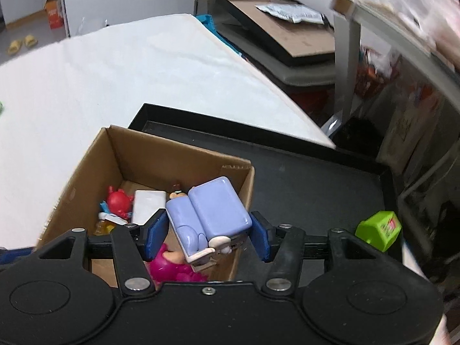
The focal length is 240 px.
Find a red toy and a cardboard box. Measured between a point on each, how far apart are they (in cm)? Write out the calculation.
Red toy: pixel (118, 202), depth ≈ 23.8 cm
Cardboard box: pixel (52, 7), depth ≈ 140.3 cm
Difference across the image ≈ 178.2 cm
Depth difference = 140.3 − 23.8 = 116.5 cm
Distance = √(difference across the image² + depth difference²) = √(178.2² + 116.5²) = 212.9 cm
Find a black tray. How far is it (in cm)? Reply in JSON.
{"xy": [315, 187], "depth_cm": 31.5}
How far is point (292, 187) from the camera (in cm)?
31.3
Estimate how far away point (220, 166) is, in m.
0.222
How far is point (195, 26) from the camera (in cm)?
58.5
